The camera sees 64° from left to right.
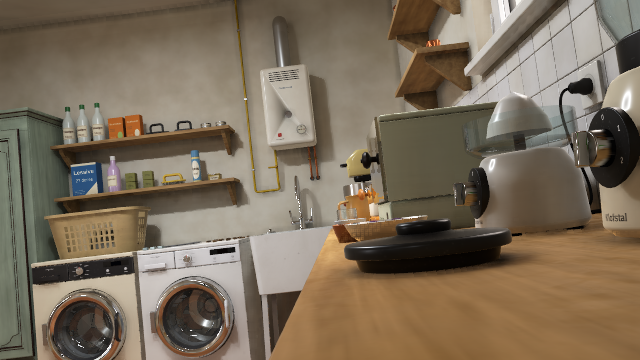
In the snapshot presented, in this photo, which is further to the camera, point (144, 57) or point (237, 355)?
point (144, 57)

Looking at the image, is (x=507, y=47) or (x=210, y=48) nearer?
(x=507, y=47)

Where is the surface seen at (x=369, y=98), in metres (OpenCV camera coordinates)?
(0.346, -0.569, 3.583)

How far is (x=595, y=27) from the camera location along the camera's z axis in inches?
40.53

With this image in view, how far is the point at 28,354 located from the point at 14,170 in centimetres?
110.6

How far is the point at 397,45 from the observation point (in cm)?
359.1

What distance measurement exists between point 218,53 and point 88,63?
36.88 inches

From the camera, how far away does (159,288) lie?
2.95 m

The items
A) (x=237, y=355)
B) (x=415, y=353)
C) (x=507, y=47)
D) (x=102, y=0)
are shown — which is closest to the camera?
(x=415, y=353)

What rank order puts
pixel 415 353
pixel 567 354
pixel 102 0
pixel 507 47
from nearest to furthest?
1. pixel 567 354
2. pixel 415 353
3. pixel 507 47
4. pixel 102 0

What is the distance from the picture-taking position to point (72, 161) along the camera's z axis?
11.672 ft

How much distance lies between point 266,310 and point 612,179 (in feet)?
8.72

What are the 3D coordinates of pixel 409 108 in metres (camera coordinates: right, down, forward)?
(0.593, -0.474, 3.401)

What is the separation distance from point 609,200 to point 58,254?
3536 millimetres

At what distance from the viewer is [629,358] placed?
0.15 meters

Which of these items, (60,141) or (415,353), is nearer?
(415,353)

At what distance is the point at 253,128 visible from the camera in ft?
11.79

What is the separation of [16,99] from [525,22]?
3579mm

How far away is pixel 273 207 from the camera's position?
11.642ft

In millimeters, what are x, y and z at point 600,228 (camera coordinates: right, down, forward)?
(343, 59, 627)

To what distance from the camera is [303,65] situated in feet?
11.14

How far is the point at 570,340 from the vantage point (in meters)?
0.17

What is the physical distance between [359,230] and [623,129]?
0.50 meters
